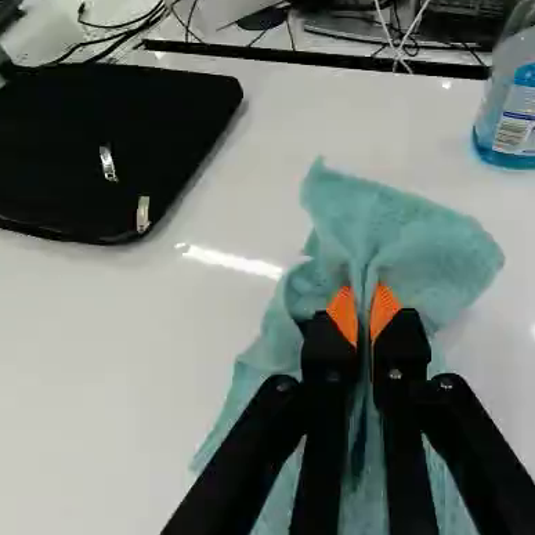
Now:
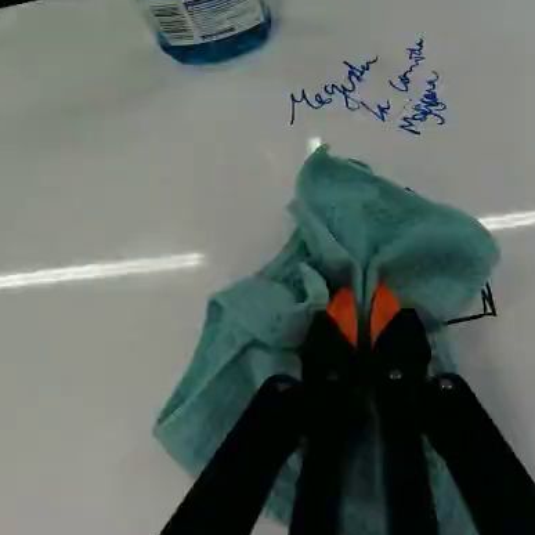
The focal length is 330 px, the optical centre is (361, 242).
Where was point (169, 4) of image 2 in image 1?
[519, 124]
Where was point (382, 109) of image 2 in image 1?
out of view
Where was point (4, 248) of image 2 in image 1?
hidden
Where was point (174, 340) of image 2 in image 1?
hidden
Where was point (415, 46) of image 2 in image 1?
out of view
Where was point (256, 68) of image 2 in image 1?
out of view
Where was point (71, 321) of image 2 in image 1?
hidden
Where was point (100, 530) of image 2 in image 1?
out of view
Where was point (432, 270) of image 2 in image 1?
moved
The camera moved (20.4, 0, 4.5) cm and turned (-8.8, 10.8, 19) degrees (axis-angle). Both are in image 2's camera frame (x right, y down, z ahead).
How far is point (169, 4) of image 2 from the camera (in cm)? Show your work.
Match in image 1: (519, 124)
Lens distortion: small
Without the rotation = (519, 124) rotated by (8.8, -10.8, -19) degrees = (403, 36)
Disparity in x = 403 − 169 = 234 px
Pixels from centre = 403 − 361 = 42 px
Depth = (focal length × move right − pixels from centre × move ahead) / disparity = (330 × 20.4 − 42 × 4.5) / 234 = (6732 − 189) / 234 = 6543 / 234 = 28.0 cm
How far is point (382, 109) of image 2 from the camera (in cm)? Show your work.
Match in image 1: out of view, so can't triangulate
Estimated depth ≈ 29.3 cm
